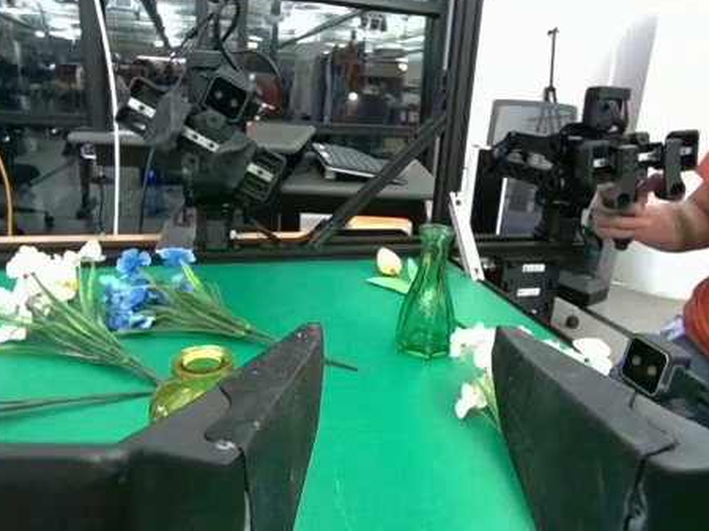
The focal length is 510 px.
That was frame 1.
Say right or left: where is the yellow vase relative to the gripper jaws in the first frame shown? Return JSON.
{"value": "left"}
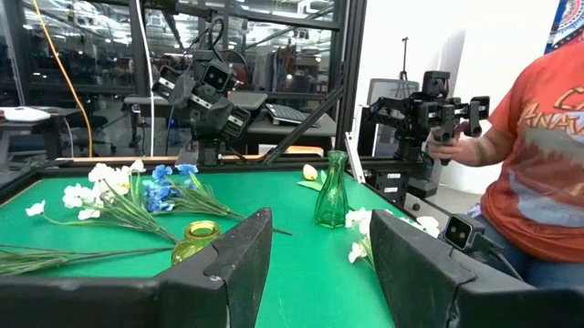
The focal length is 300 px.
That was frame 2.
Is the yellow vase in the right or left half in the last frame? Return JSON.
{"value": "left"}
